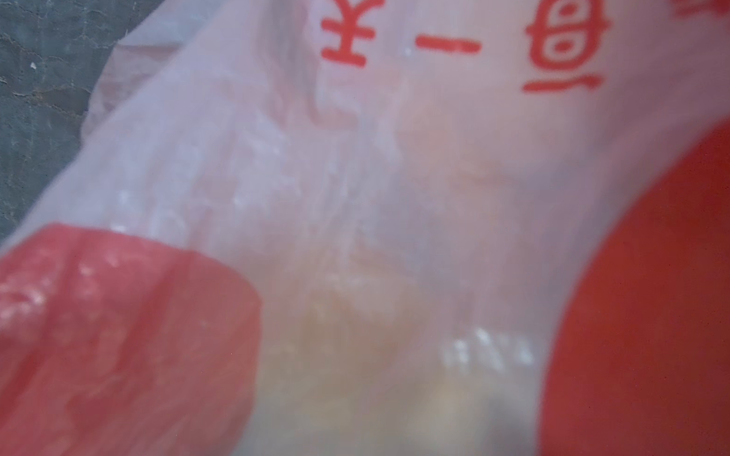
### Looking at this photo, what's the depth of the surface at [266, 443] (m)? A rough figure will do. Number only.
0.11

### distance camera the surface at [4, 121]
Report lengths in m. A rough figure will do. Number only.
0.23

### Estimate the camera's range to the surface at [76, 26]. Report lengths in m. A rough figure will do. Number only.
0.20

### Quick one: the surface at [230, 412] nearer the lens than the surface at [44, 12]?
Yep

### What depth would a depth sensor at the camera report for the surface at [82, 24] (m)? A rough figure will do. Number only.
0.20

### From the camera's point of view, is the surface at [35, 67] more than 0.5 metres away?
Nope

